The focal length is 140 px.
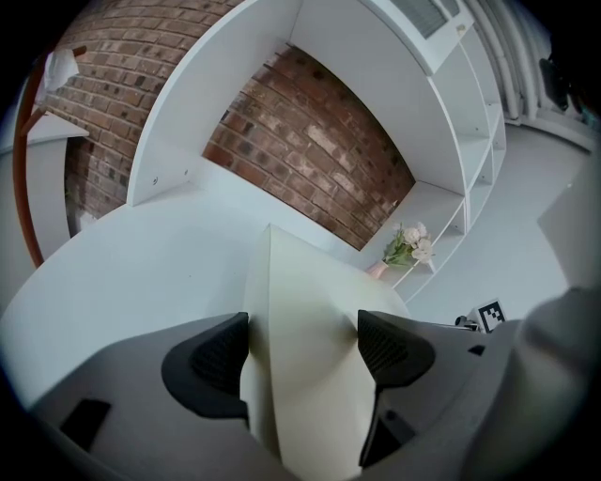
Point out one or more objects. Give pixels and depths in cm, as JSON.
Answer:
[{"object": "board", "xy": [300, 320], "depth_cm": 9.8}, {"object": "brick wall", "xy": [310, 142], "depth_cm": 42.5}]

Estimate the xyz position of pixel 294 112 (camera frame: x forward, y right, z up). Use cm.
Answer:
(36.3, -2.4, 41.5)

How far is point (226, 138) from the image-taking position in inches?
14.17

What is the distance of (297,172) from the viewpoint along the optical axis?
0.471 meters

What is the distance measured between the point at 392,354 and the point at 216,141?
0.586m

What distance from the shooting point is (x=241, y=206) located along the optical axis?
410 mm

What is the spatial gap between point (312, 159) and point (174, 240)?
0.466 m

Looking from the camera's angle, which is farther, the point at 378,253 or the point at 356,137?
the point at 378,253

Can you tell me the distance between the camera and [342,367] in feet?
0.301

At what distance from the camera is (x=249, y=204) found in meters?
0.415

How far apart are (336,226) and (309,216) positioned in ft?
0.473

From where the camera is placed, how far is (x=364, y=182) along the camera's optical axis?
0.547 m

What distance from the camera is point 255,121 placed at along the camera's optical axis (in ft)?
1.163

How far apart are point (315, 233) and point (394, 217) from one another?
0.351m

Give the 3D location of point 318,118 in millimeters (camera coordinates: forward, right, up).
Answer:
(387, 56, 411)

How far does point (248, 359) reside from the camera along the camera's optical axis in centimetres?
9.5

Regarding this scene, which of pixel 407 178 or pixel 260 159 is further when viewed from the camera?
pixel 407 178

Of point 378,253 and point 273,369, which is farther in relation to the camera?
point 378,253
